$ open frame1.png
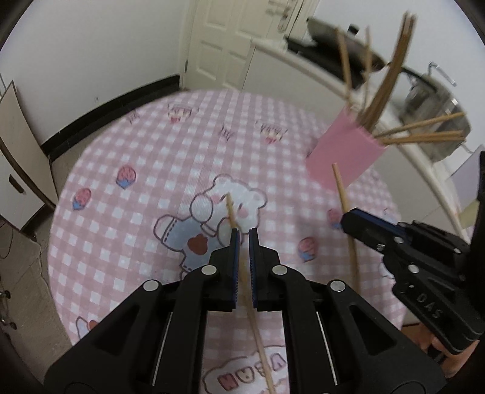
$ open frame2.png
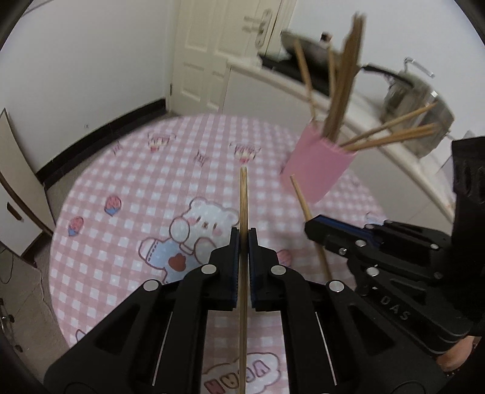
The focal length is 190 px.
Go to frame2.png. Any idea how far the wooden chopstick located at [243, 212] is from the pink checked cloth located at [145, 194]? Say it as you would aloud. Sixteen centimetres
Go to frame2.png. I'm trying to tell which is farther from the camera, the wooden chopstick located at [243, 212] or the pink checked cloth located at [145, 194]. The pink checked cloth
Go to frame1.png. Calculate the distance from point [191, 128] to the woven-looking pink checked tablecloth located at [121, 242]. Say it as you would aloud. Eighteen centimetres
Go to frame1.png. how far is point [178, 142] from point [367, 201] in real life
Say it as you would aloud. Thirty-one centimetres
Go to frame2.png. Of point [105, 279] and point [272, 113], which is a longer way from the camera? Point [272, 113]
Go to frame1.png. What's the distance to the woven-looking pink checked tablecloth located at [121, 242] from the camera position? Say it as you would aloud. Fifteen centimetres
